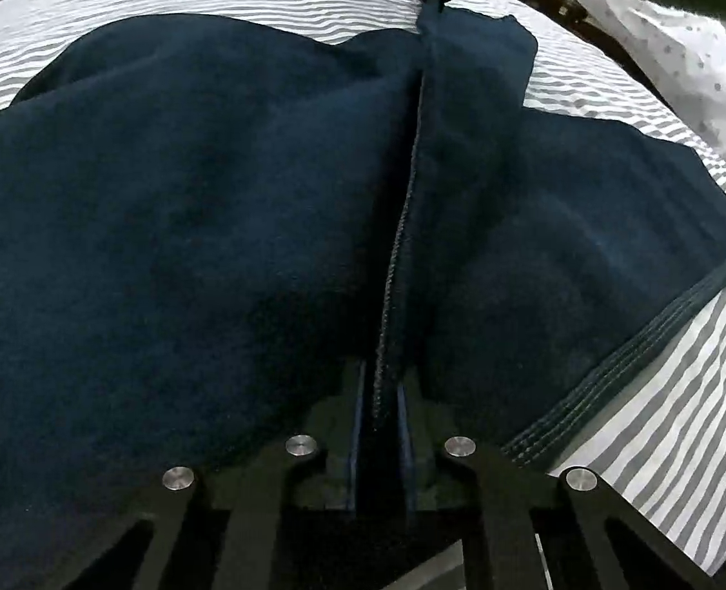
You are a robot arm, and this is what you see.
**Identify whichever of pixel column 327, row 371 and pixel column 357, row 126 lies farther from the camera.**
Pixel column 357, row 126.

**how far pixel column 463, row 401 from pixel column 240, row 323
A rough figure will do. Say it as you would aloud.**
Eighty millimetres.

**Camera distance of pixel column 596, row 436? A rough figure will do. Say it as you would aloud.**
One hundred twenty-six millimetres.

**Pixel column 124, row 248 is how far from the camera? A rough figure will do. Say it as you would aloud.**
One hundred thirty millimetres.

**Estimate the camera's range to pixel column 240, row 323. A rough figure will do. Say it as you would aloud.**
One hundred twenty-eight millimetres.

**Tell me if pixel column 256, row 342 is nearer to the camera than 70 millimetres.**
No.

